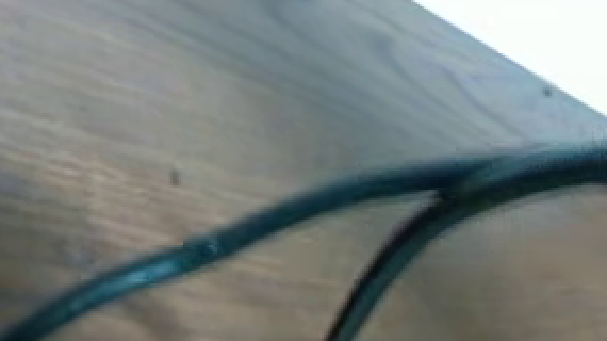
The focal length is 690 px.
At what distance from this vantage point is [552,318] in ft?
1.413

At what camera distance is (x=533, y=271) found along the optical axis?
1.466ft

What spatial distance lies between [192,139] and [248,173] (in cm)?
3.0

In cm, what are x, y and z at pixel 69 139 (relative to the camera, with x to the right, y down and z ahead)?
(-8.9, -1.1, 26.4)

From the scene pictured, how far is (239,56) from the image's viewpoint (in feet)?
1.190

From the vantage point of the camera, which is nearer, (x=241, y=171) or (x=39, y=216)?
(x=39, y=216)

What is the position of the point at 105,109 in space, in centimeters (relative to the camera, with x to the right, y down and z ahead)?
(-8.0, -2.4, 28.3)

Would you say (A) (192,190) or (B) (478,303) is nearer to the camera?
(A) (192,190)

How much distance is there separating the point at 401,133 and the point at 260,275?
17.2 cm

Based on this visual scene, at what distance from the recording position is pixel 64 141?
262mm

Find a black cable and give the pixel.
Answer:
[137,275]

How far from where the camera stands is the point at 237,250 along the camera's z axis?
27.4 centimetres

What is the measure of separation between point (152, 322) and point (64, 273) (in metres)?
0.035

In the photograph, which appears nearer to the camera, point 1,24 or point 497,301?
point 1,24

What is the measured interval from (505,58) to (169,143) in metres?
0.394

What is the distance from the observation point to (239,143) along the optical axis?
32.6cm

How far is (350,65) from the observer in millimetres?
433

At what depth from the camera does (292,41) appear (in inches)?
15.86
